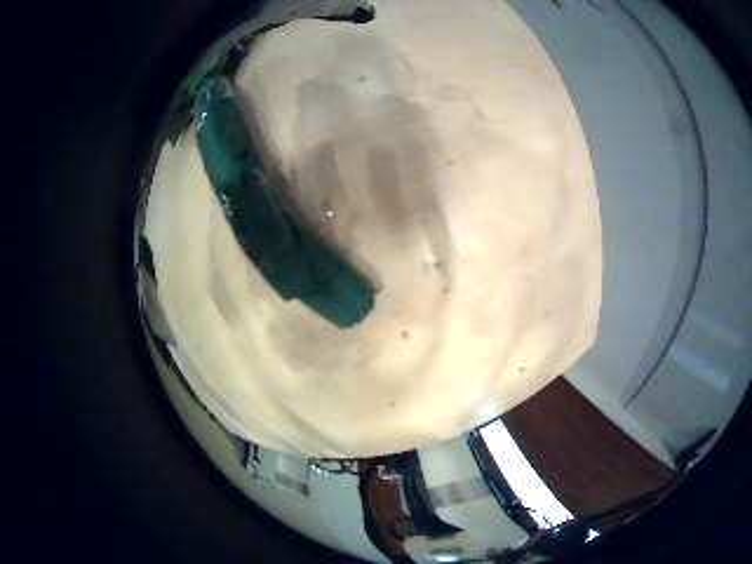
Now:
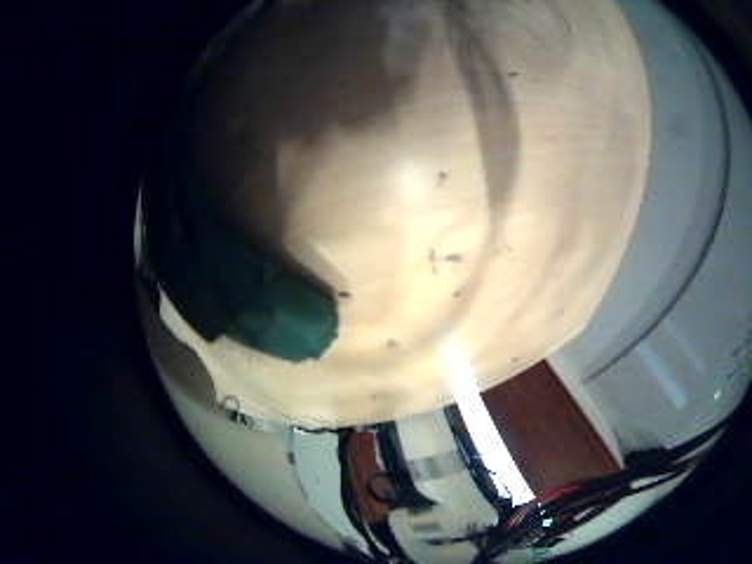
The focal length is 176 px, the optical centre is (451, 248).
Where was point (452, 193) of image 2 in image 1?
[429, 231]
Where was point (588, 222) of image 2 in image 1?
[532, 235]
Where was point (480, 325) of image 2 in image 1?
[468, 319]
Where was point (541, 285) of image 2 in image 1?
[509, 286]
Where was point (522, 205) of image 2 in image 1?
[470, 232]
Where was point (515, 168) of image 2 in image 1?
[460, 214]
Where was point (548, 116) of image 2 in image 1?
[474, 182]
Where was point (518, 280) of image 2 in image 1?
[485, 281]
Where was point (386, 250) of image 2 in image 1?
[401, 262]
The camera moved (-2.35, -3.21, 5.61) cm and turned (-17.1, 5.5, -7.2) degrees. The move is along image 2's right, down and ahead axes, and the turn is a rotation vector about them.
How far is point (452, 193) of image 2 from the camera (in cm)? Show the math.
In image 1: (429, 231)
Lens distortion: small
Corrected for the turn = (429, 231) rotated by (17.1, -5.5, 7.2) degrees = (415, 170)
Disparity in x = 415 − 452 = -37 px
Pixels from centre = 415 − 451 = -36 px
Depth = (focal length × move right − pixels from centre × move ahead) ÷ disparity = (176 × (-2.35) − (-36) × 5.61) ÷ (-37) = (-413.6 − (-201.96)) ÷ (-37) = -211.64 ÷ (-37) = 5.7 cm
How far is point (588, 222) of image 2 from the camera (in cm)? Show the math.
In image 1: (532, 235)
Lens distortion: too large to triangulate
Depth by eye ≈ 9.3 cm
